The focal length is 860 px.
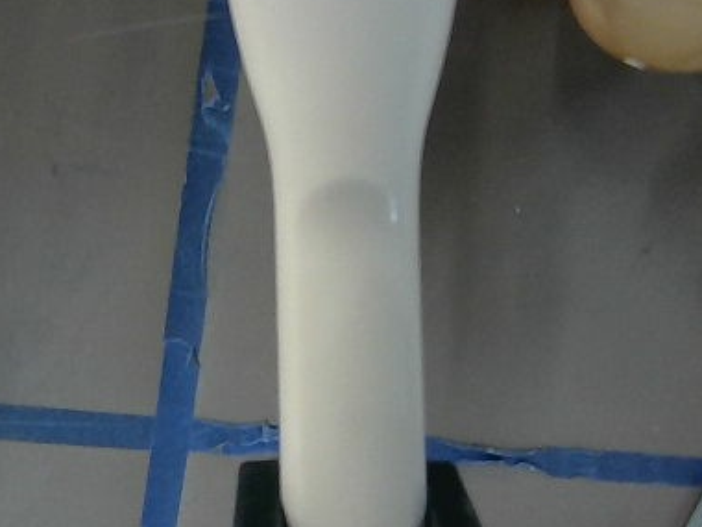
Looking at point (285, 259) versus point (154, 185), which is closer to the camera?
point (285, 259)

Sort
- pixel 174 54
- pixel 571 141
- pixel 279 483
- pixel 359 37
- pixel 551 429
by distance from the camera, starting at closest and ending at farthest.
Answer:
pixel 359 37
pixel 279 483
pixel 174 54
pixel 571 141
pixel 551 429

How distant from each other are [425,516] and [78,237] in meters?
0.11

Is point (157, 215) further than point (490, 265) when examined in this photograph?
No

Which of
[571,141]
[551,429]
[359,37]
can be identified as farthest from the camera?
[551,429]

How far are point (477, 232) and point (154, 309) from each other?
8.8 cm

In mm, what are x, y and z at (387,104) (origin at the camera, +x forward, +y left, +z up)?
(130, -5, 24)

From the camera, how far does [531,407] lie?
0.25 m

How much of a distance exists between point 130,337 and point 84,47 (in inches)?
2.94

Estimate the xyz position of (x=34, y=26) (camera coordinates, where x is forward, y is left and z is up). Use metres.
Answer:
(0.194, 0.075, 0.056)

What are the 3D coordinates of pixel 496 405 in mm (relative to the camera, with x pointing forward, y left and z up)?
(250, -41, -40)

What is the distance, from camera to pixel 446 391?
9.66 inches

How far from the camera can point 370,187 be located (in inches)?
5.18

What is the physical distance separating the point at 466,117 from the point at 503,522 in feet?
0.40

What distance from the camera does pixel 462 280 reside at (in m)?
0.24

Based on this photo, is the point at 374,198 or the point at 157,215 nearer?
the point at 374,198

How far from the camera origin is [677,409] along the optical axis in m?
0.26

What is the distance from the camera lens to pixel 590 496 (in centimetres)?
26.6

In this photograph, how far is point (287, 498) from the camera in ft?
0.46

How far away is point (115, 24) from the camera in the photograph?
198mm

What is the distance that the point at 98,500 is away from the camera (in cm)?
23.2

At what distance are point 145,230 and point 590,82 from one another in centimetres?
12.2

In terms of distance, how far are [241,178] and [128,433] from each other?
0.246 ft
